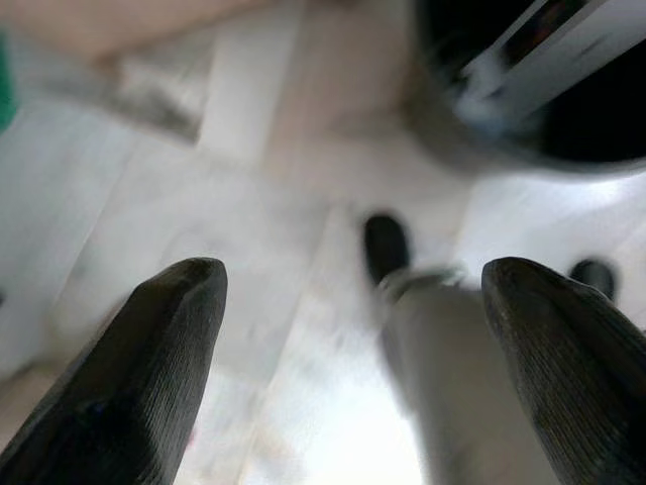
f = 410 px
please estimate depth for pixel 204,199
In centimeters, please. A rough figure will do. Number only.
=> 64
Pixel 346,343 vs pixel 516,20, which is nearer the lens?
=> pixel 516,20
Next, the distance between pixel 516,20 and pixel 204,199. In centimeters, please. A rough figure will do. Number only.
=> 50
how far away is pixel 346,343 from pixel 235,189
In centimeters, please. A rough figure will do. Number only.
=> 29
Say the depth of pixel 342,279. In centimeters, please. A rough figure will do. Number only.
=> 62
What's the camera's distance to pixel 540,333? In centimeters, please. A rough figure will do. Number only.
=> 8
